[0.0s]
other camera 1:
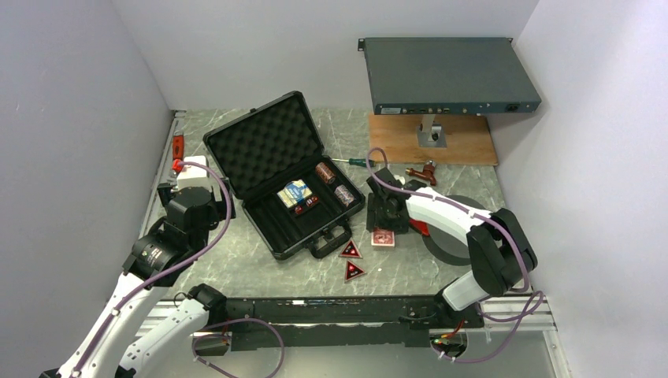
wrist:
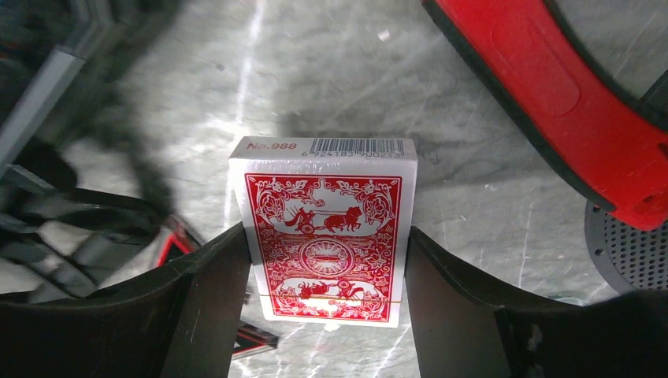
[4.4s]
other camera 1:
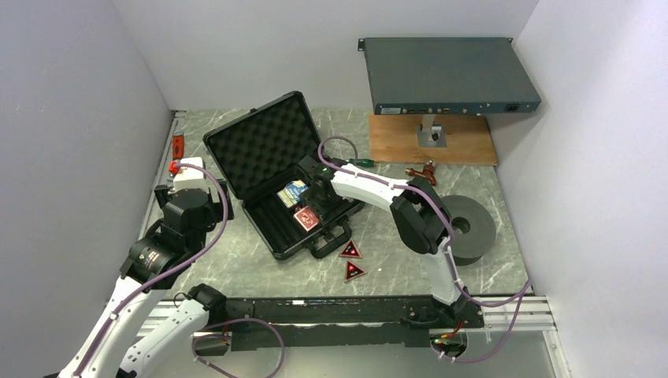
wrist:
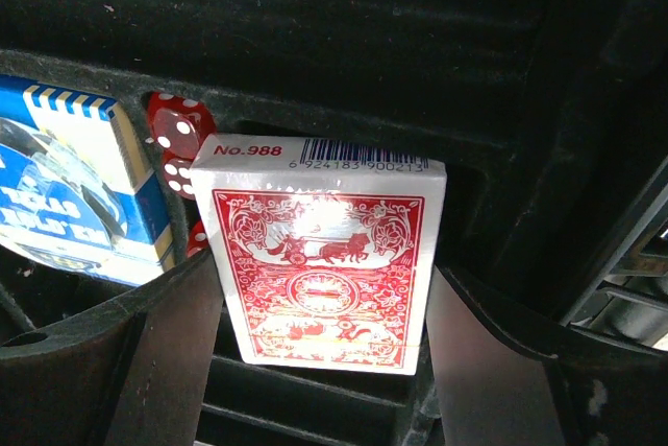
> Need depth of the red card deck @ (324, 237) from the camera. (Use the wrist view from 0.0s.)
0.131 metres
